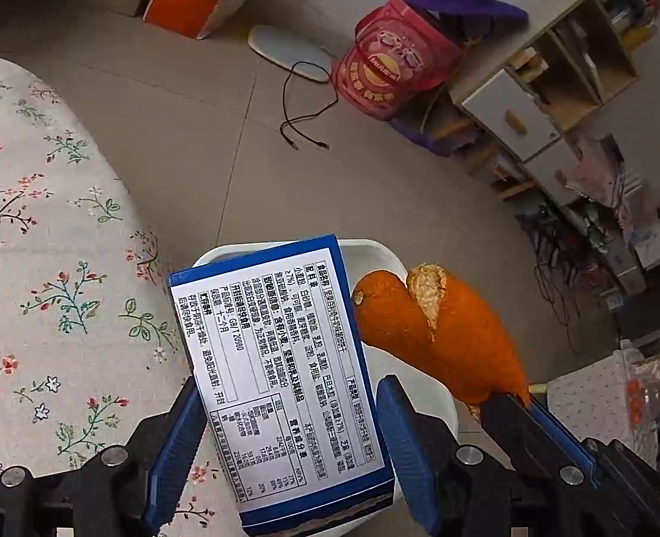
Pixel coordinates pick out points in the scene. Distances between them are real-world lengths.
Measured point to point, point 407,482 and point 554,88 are 1.431 meters apart.
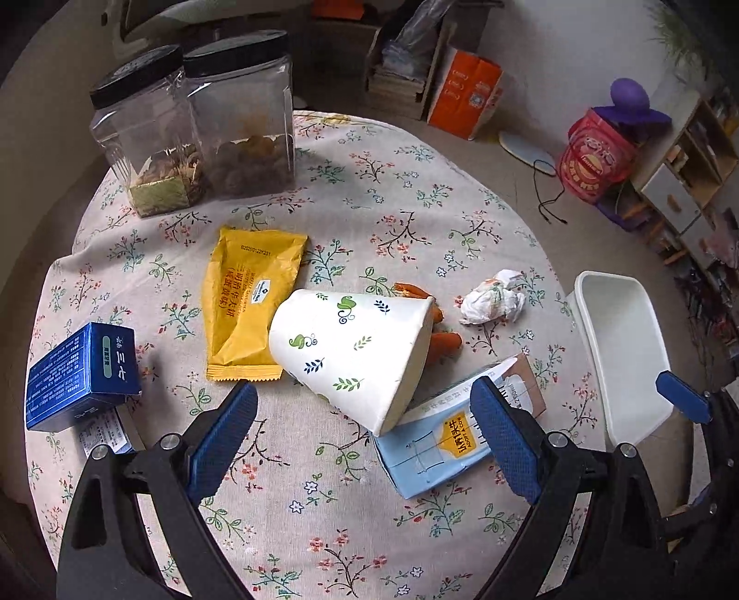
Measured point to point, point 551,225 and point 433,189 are 0.659 meters apart.
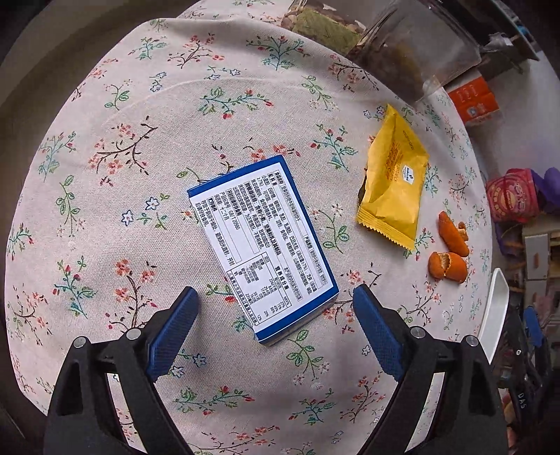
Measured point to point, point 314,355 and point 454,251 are 0.189 meters apart.
